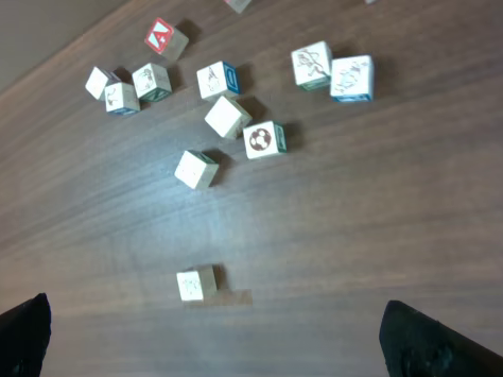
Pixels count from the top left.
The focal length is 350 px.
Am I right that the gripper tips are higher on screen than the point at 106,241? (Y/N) N.
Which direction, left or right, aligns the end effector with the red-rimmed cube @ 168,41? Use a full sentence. To bring the tool in line with the red-rimmed cube @ 168,41, nudge it left.
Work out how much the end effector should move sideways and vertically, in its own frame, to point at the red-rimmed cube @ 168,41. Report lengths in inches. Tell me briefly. Go 2.1 in left and 2.5 in up.
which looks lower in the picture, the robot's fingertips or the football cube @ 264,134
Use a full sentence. The robot's fingertips are lower in the picture.
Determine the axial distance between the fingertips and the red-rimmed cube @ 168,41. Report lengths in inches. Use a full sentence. Measured along the approach axis, the fingertips are short of the red-rimmed cube @ 168,41 by 12.9 in.
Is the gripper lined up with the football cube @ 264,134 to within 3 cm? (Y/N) N
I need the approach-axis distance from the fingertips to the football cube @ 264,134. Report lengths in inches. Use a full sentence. Looking down the gripper's axis, the fingertips are behind the football cube @ 264,134 by 9.4 in.
